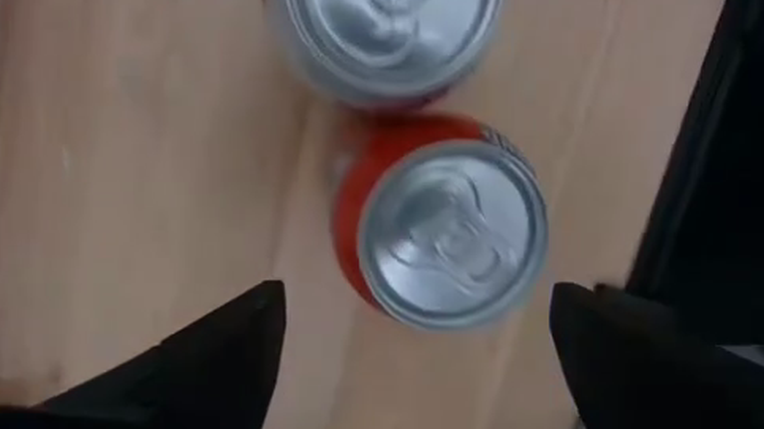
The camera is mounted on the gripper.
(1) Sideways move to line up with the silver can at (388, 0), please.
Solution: Best guess: 0.7 cm left.
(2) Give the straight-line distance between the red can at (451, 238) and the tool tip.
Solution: It measures 3.4 cm.
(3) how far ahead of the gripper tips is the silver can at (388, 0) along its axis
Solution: 3.6 cm or so.
